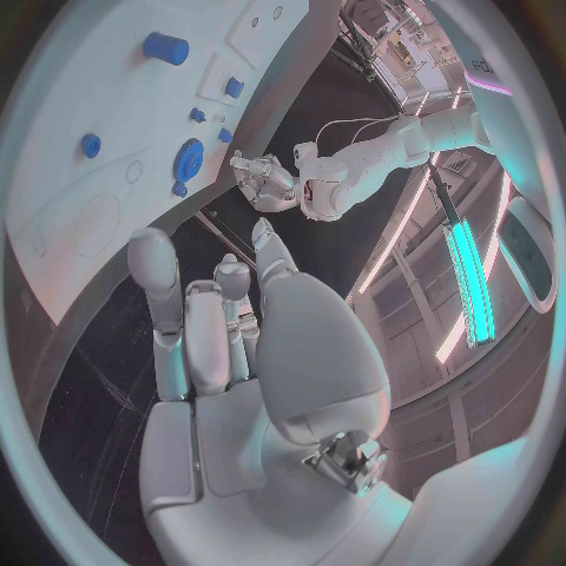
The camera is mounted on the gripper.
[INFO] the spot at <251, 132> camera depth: 379 mm
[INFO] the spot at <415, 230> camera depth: 2583 mm
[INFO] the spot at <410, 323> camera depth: 2039 mm
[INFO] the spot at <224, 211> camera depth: 957 mm
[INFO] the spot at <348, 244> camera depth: 1204 mm
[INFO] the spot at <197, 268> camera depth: 744 mm
